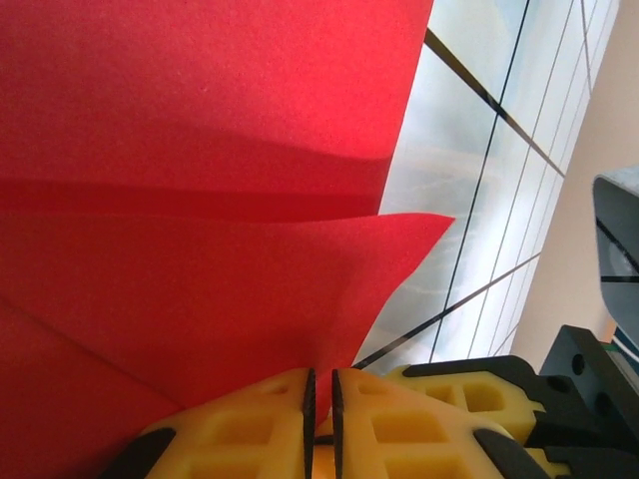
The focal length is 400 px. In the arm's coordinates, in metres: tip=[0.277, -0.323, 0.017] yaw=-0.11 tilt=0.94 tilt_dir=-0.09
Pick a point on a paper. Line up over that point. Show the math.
Paper: pixel (200, 149)
Spot straight below the gripper: (303, 374)
Error right in the picture ~ -0.018 m
Error up in the picture ~ 0.057 m
Picture right, in the arm's axes = (cos(yaw), sin(yaw)) = (cos(-0.11), sin(-0.11)) = (0.994, -0.110)
Picture up, in the arm's axes = (-sin(yaw), cos(yaw)) = (0.110, 0.994)
Move = error right * picture right + error up * picture up = -0.018 * (0.994, -0.110) + 0.057 * (0.110, 0.994) = (-0.012, 0.059) m
New position = tip + move = (0.277, -0.323) + (-0.012, 0.059) = (0.265, -0.264) m
Length of the move = sqrt((-0.012)**2 + 0.059**2) = 0.060 m
Lined up to begin with (within 0.02 m)? 0.060 >= 0.02, so no
